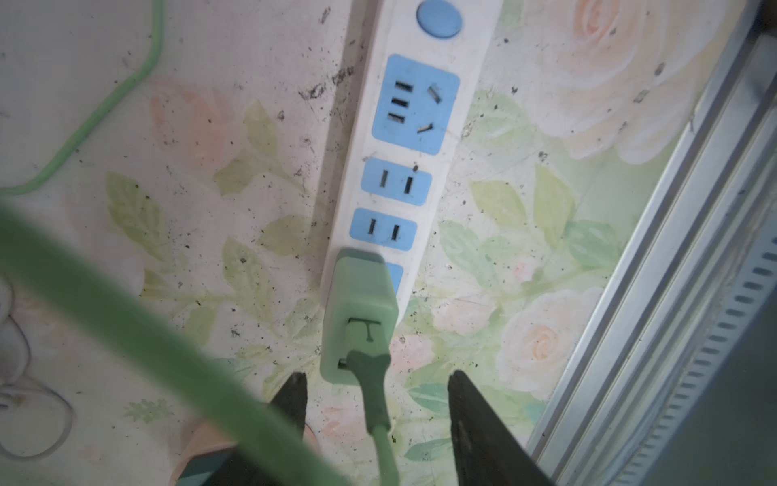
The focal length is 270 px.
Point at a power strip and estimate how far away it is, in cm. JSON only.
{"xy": [433, 36], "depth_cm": 11.8}
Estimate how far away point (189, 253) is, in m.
0.171
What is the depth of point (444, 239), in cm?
17.7
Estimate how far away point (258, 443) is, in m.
0.065
